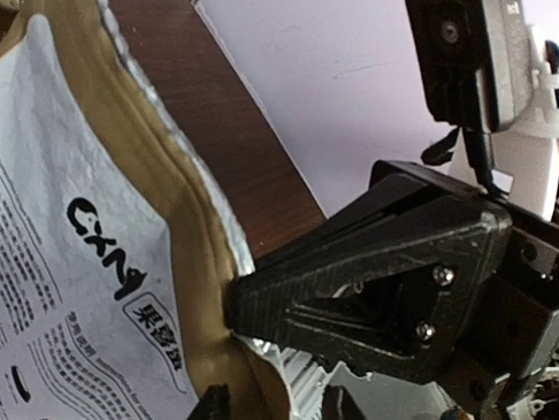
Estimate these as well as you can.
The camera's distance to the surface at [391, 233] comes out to 11 cm.
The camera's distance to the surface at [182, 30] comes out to 71 cm.
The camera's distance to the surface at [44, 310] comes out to 15 cm.
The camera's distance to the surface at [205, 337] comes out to 11 cm.
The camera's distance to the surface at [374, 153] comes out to 74 cm.
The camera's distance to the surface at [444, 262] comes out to 11 cm.
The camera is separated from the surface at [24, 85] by 14 cm.
